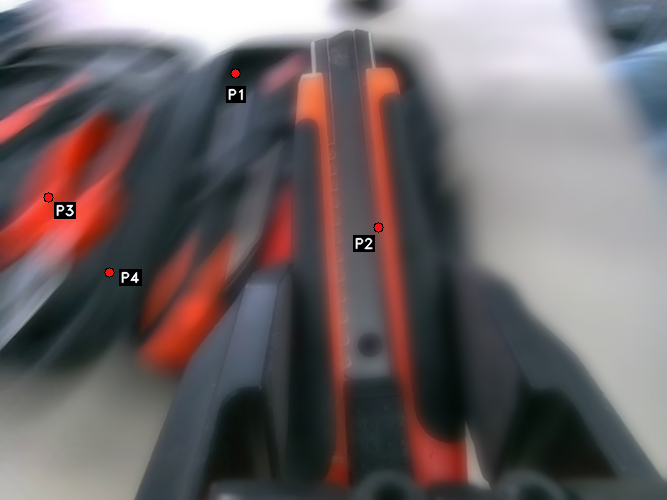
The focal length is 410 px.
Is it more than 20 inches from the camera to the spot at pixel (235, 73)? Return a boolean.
false
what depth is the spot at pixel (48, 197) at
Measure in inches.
The z-distance from the camera to the spot at pixel (48, 197) is 7.6 inches.
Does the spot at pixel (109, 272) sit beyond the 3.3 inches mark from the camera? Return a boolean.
true
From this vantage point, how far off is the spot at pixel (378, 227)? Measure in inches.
From the lens, the spot at pixel (378, 227) is about 3.7 inches away.
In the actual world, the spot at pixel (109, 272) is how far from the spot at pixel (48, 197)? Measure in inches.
The spot at pixel (48, 197) lies at a distance from the spot at pixel (109, 272) of about 2.4 inches.
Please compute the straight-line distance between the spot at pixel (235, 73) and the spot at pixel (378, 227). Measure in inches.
The Euclidean distance from the spot at pixel (235, 73) to the spot at pixel (378, 227) measures 8.5 inches.
